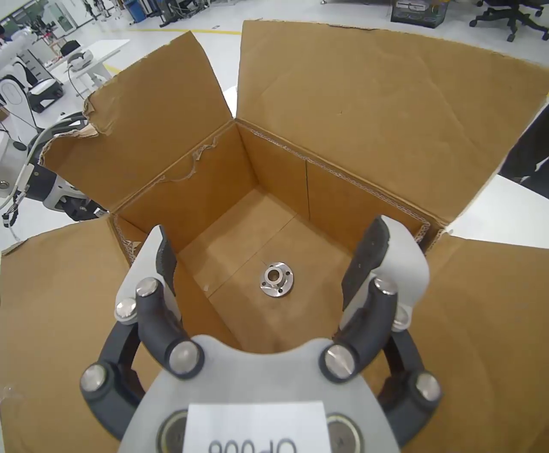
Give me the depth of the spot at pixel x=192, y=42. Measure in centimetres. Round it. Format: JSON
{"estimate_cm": 25}
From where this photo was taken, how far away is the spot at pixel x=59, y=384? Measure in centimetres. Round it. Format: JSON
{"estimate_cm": 14}
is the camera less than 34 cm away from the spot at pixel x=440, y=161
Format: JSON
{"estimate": true}
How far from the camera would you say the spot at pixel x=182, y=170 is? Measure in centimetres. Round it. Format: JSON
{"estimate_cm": 31}
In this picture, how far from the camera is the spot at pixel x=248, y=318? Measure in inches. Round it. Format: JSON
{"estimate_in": 13}
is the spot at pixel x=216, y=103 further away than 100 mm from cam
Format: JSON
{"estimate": true}
